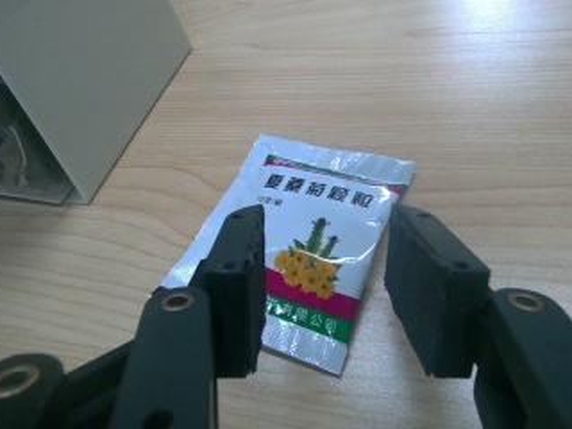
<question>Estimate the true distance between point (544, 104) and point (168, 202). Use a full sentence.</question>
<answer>The vector from point (544, 104) to point (168, 202) has a length of 0.164 metres.</answer>
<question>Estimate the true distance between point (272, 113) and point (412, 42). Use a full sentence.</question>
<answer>The vector from point (272, 113) to point (412, 42) has a length of 0.081 metres.</answer>
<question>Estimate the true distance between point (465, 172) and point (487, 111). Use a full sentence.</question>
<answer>The vector from point (465, 172) to point (487, 111) has a length of 0.033 metres.</answer>
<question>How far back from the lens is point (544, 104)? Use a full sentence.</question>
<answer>The picture puts point (544, 104) at a depth of 0.154 metres.</answer>
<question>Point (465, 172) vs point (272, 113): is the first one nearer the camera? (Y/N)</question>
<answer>Y</answer>
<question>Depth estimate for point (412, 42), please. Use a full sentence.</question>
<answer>Relative to the camera, point (412, 42) sits at a depth of 0.196 metres.</answer>
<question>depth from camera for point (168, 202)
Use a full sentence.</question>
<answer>In camera coordinates, point (168, 202) has a depth of 0.177 metres.</answer>
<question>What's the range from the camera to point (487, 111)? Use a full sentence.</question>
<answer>Point (487, 111) appears at a camera distance of 0.159 metres.</answer>
